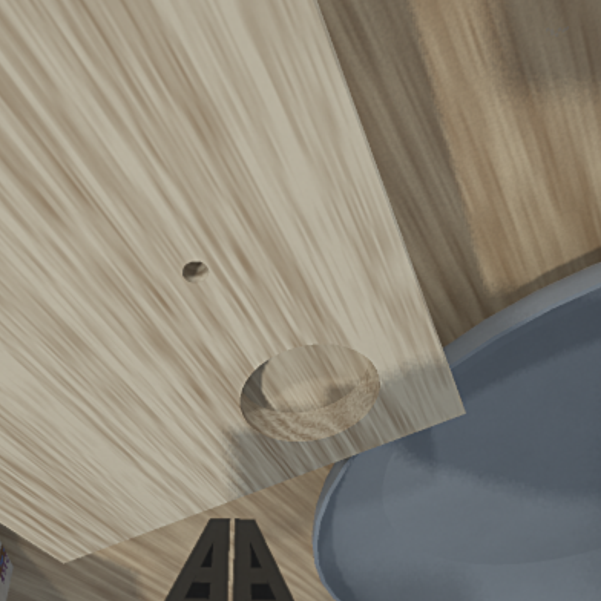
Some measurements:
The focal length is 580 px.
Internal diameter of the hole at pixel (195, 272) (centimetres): 0.4
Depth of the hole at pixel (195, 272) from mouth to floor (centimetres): 0.6
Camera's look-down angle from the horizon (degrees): 51
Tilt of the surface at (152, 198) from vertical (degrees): 90
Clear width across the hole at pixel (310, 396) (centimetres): 2.9
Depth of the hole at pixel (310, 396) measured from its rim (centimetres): 0.8
